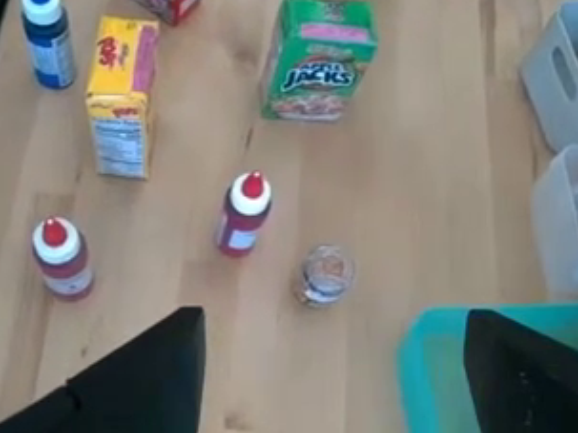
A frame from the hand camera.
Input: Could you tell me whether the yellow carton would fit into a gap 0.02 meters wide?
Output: No.
